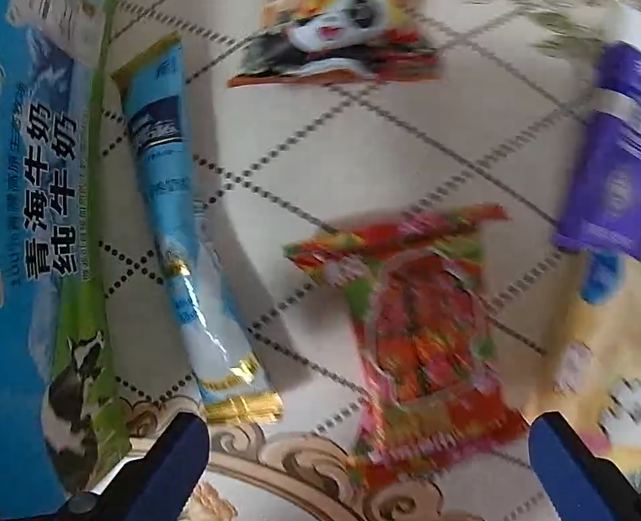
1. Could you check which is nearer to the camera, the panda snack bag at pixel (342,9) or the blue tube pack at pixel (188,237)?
The panda snack bag.
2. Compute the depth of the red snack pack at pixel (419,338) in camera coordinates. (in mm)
153mm.
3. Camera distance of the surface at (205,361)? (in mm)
162mm.
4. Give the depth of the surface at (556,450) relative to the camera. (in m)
0.078m.
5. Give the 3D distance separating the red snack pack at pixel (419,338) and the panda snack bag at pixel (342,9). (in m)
0.127m.
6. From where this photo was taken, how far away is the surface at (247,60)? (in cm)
13.9cm.
